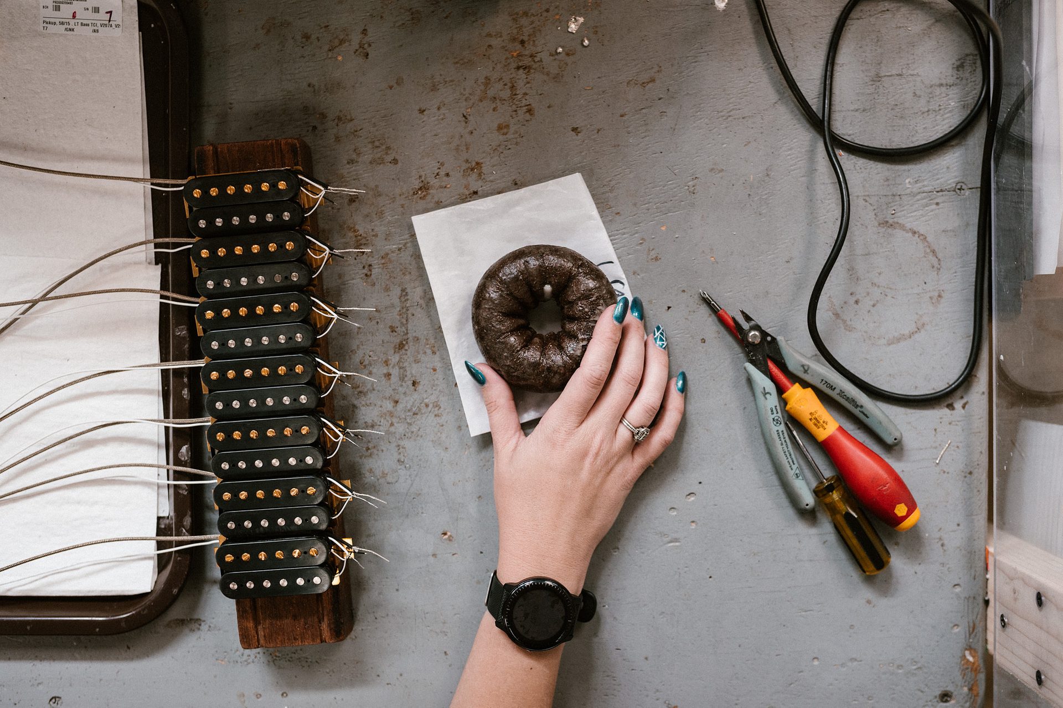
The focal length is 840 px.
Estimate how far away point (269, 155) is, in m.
0.502
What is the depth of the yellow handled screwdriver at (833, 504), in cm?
49.2
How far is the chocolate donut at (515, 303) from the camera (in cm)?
48.8
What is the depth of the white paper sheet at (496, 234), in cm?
51.4
